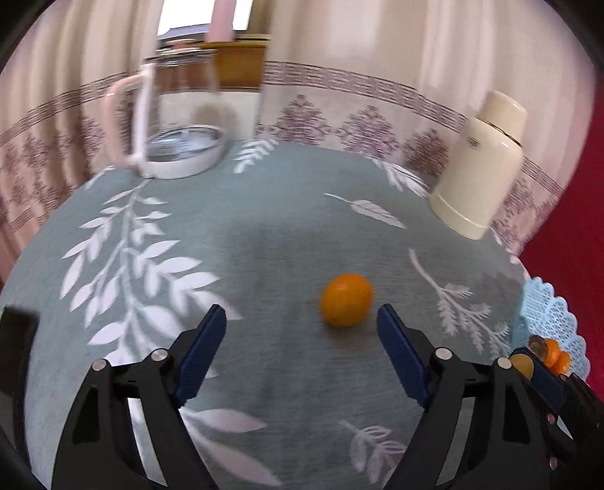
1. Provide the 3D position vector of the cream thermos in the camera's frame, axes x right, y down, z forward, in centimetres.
(26.7, -12.0, 25.2)
